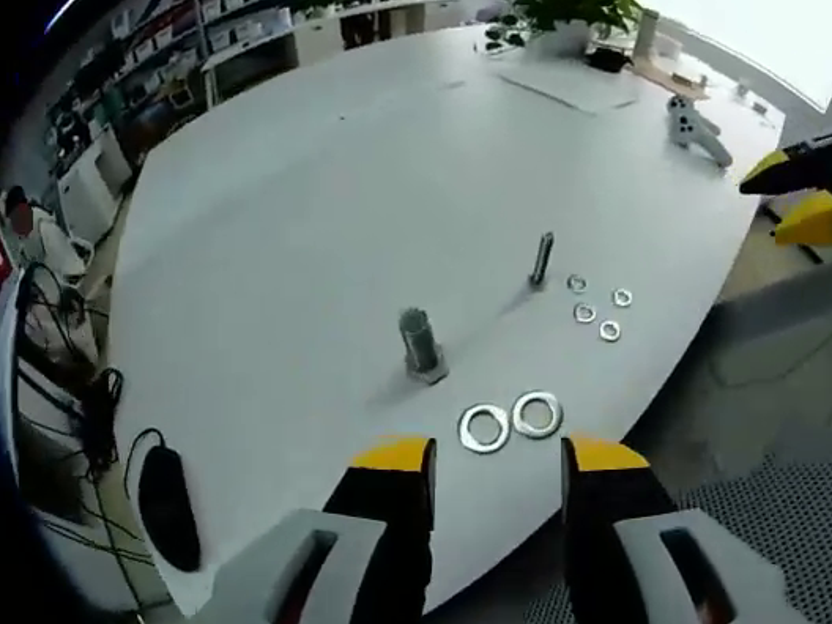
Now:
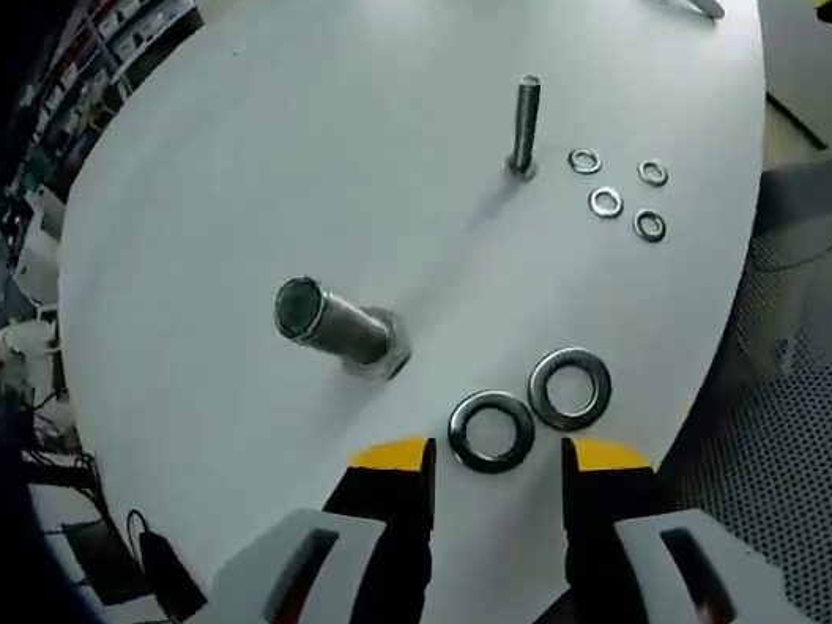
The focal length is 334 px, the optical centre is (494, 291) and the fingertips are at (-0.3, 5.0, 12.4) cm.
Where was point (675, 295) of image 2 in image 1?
[616, 377]
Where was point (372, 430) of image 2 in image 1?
[405, 418]
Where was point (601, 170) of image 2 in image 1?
[586, 292]
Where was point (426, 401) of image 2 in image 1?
[449, 403]
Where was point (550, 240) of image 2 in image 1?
[544, 330]
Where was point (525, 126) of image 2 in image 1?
[542, 259]
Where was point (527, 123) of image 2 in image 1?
[544, 257]
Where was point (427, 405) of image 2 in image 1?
[449, 406]
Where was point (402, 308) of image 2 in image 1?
[447, 347]
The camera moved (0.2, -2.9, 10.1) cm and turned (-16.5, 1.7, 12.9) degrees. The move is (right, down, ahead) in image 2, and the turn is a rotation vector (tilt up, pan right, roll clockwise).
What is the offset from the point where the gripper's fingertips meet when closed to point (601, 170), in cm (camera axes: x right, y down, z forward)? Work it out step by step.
Same point in image 1: (586, 292)
Lens distortion: too large to triangulate
Depth ≈ 17.3 cm
Right of the camera ≈ 6.0 cm
Down from the camera ≈ -6.8 cm
From the fingertips = (right, down, depth) − fingertips = (6.0, -6.8, 17.3) − (-0.3, 5.0, 12.4) = (6.3, -11.8, 4.9) cm
Between the fingers? no
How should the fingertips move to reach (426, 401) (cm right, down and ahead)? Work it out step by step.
Same point in image 1: (449, 403)
Lens distortion: small
Without the rotation = (449, 403) rotated by (16.5, -1.7, -12.9) degrees = (456, 312)
Parallax in y = 312 − 401 = -89 px
Pixels from centre = 312 − 291 = 21 px
Depth = (focal length × move down − pixels from centre × move ahead) / parallax = (334 × (-2.9) − 21 × 10.1) / (-89) = (-968.6 − 212.1) / (-89) = -1180.7 / (-89) = 13.3 cm
Right of the camera ≈ -2.9 cm
Down from the camera ≈ 4.6 cm
From the fingertips = (right, down, depth) − fingertips = (-2.9, 4.6, 13.3) − (-0.3, 5.0, 12.4) = (-2.6, -0.4, 0.9) cm
Between the fingers? maybe
